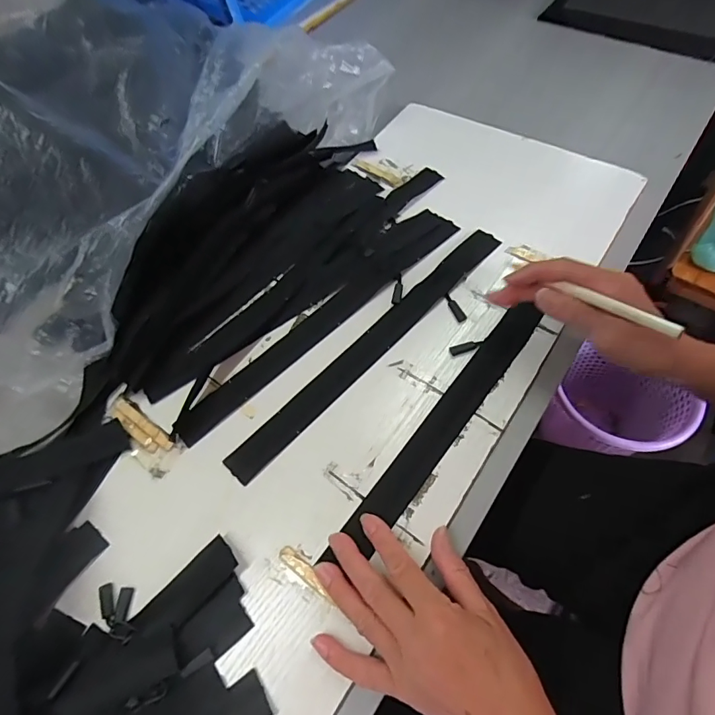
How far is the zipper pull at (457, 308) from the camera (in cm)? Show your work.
Edges: (445, 294), (464, 322)
Real size ≈ 3.3 cm
Size in the image = √((464 - 445)² + (322 - 294)²) = 34 px
Focal length ≈ 460 px
Distance = focal length × real size / size in the image = 460 × 3.3 / 34 = 44.6 cm
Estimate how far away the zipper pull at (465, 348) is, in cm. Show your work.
Edges: (449, 352), (483, 342)
Real size ≈ 3.3 cm
Size in the image = √((483 - 449)² + (352 - 342)²) = 35 px
Distance = focal length × real size / size in the image = 460 × 3.3 / 35 = 43.4 cm
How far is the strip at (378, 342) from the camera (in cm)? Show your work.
Edges: (232, 475), (490, 234)
Real size ≈ 33.8 cm
Size in the image = √((490 - 232)² + (475 - 234)²) = 353 px
Distance = focal length × real size / size in the image = 460 × 33.8 / 353 = 44.0 cm
